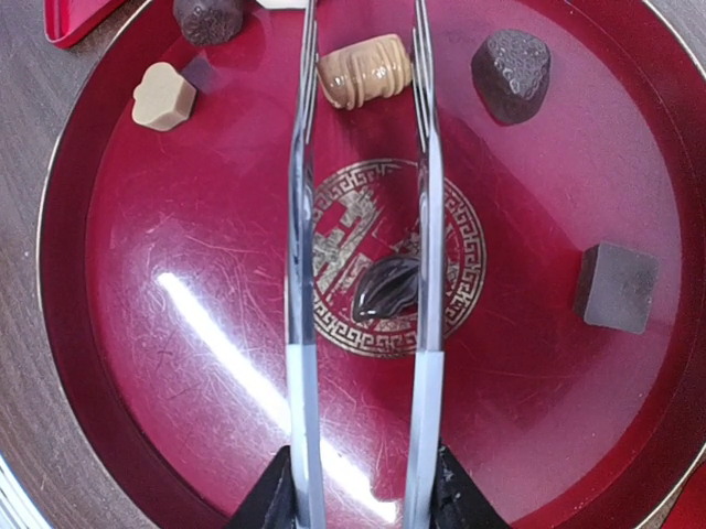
What's the camera-distance offset of the round red plate at (132, 364) beyond the dark leaf-shaped chocolate at (387, 289)? Use m.
Around 0.024 meters.
If I'm looking through this camera, how far away is the dark cube at (617, 287)? Use m.
Around 0.102 meters.
Depth of the tan ridged chocolate at (364, 71) from the viewer? Use m.
Around 0.114 meters.
Estimate the distance that separates the dark leaf-shaped chocolate at (387, 289) and the spot at pixel (502, 298). Use m.
Around 0.042 meters.
